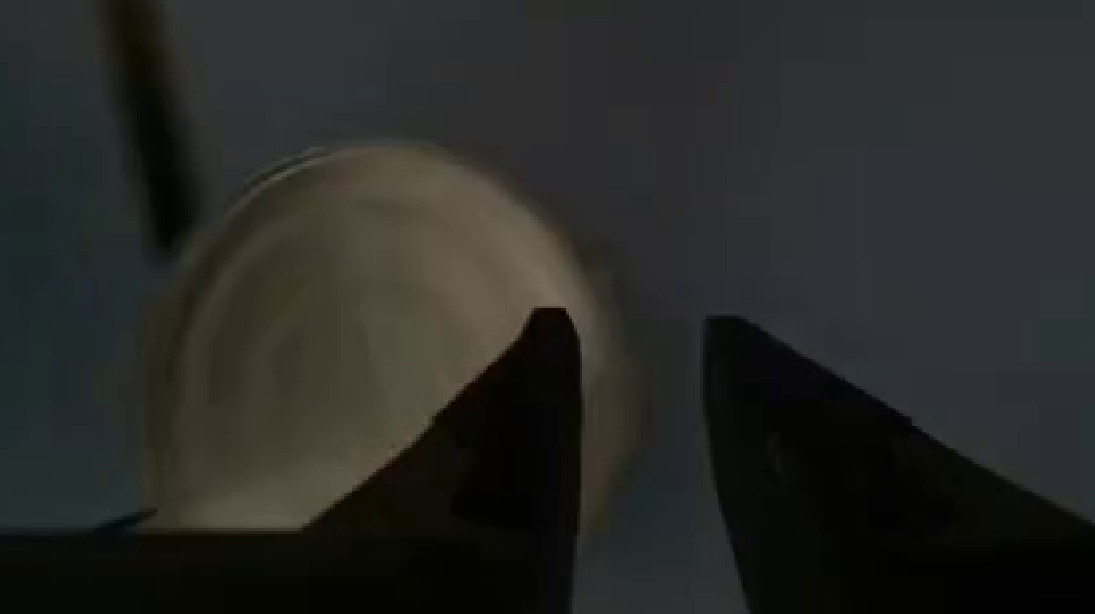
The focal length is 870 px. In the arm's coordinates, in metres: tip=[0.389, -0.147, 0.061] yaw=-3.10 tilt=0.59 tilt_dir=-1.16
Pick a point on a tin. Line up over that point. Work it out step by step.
Tin: pixel (339, 349)
Spot straight below the gripper: (698, 367)
Offset right in the image: about -0.072 m
Offset up in the image: about 0.004 m
Image right, in the arm's axes = (cos(yaw), sin(yaw)) = (cos(-3.10), sin(-3.10)) = (-0.999, -0.042)
Image up, in the arm's axes = (-sin(yaw), cos(yaw)) = (0.042, -0.999)
Move = offset right * image right + offset up * image up = -0.072 * (-0.999, -0.042) + 0.004 * (0.042, -0.999) = (0.072, -0.001) m
Target = tip + move = (0.389, -0.147) + (0.072, -0.001) = (0.461, -0.148) m
Distance to move = sqrt(0.072^2 + (-0.001)^2) = 0.072 m
Lined up before the move (within 0.02 m)? 0.072 >= 0.02, so no
